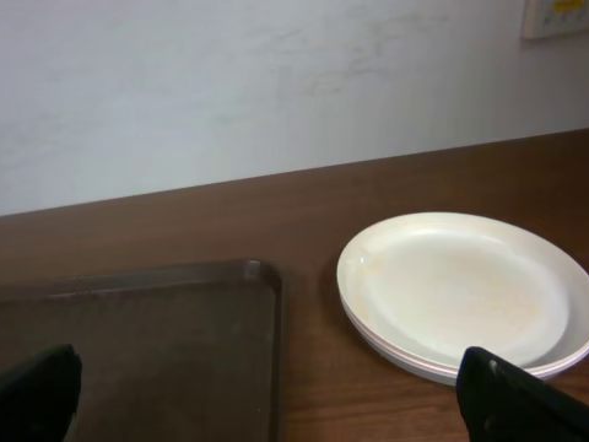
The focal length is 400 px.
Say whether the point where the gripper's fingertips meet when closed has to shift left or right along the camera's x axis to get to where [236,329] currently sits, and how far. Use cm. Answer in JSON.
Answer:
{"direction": "left", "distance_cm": 4.3}

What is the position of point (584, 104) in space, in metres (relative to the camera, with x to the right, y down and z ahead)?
(0.419, -0.168, 0.603)

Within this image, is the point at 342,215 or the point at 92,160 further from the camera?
the point at 92,160

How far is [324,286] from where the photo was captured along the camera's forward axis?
375 mm

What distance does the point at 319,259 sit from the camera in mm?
413

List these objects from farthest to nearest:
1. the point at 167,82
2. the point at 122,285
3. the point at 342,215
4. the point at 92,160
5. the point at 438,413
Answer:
the point at 92,160
the point at 167,82
the point at 342,215
the point at 122,285
the point at 438,413

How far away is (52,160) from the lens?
591mm

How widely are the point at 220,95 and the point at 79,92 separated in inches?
7.95

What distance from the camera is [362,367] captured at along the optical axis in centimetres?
29.2

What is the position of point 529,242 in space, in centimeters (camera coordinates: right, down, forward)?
(19.8, 1.8, 35.0)

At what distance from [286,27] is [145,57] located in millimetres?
195

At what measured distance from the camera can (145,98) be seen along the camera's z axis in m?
0.556

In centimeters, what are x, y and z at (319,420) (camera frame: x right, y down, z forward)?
(1.6, 13.0, 26.0)

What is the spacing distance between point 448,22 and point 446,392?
0.470m

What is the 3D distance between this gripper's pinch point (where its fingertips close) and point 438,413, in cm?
20.7

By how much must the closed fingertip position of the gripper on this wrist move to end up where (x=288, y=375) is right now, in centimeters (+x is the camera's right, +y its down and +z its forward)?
(0.2, 7.9, 19.9)

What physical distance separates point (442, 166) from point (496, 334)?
319mm

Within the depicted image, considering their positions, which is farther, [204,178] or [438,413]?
[204,178]

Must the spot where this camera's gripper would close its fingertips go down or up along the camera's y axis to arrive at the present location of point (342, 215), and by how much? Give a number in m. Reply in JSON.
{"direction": "up", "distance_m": 0.041}

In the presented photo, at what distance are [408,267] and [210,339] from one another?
0.187 meters

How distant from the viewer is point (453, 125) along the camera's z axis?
607 millimetres

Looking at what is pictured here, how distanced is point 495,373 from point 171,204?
545 millimetres

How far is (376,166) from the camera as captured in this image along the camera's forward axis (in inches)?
23.58

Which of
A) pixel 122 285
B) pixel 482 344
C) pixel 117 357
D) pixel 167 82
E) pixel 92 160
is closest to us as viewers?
pixel 482 344

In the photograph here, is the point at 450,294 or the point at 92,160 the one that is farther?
the point at 92,160

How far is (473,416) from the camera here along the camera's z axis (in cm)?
9.1

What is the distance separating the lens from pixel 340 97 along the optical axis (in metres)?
0.574
